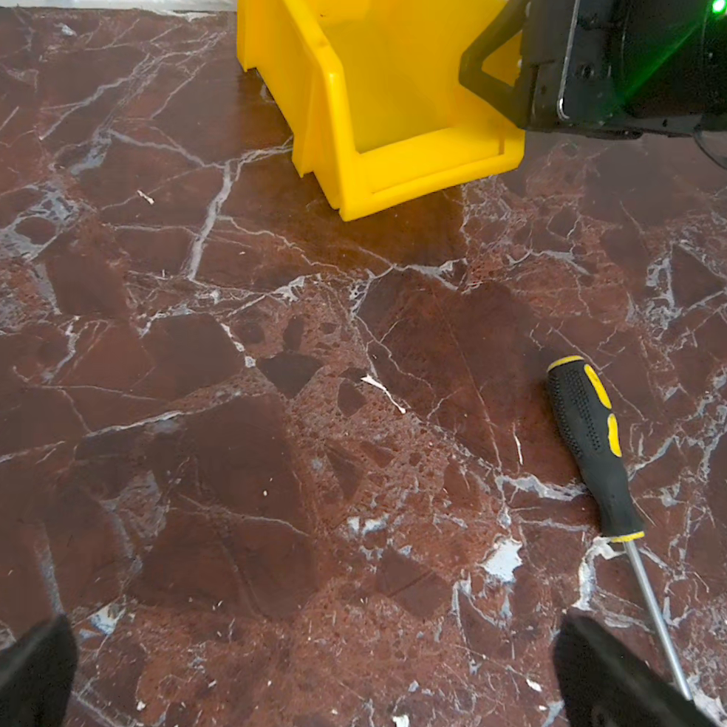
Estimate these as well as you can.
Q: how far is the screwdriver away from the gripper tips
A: Roughly 20.0 centimetres.
